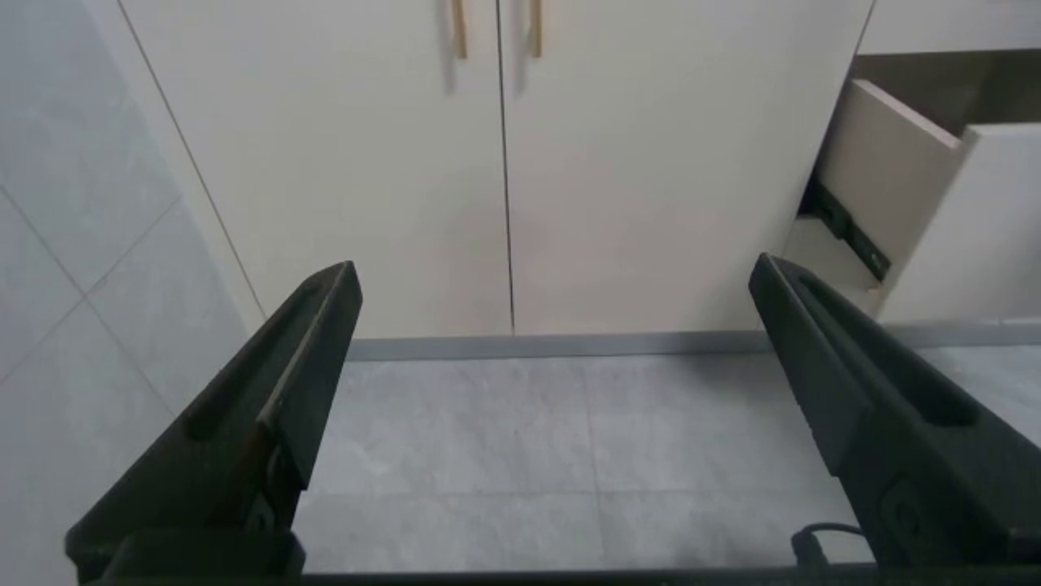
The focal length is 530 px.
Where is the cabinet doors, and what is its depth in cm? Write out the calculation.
Position in the image: (487, 147)
Edge pixels: (197, 170), (503, 162)
Size in the image = sqrt((503 - 197)^2 + (170 - 162)^2) = 306 px
True size: about 39.0 cm
Depth = focal length * true size / size in the image = 530 * 39.0 / 306 = 67.5 cm
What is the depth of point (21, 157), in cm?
47.2
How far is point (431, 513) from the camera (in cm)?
75.9
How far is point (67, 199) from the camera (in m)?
0.518
